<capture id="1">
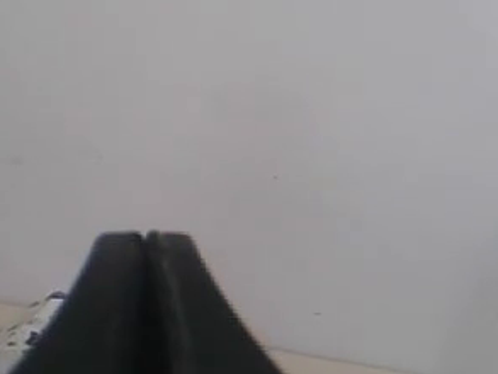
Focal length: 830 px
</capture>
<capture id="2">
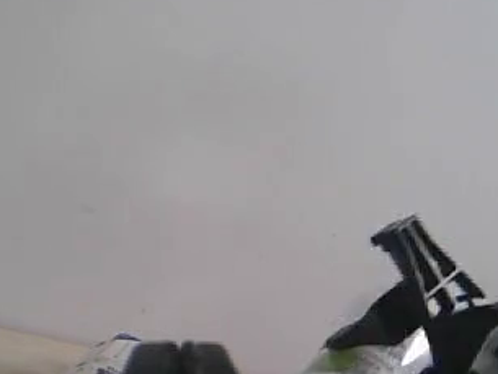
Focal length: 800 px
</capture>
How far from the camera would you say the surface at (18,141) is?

Approx. 65.2 cm

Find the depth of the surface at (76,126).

Approx. 66.3 cm

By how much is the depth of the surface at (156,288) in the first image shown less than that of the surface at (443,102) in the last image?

65.9 cm

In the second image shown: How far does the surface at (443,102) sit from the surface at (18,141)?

Approx. 38.5 cm

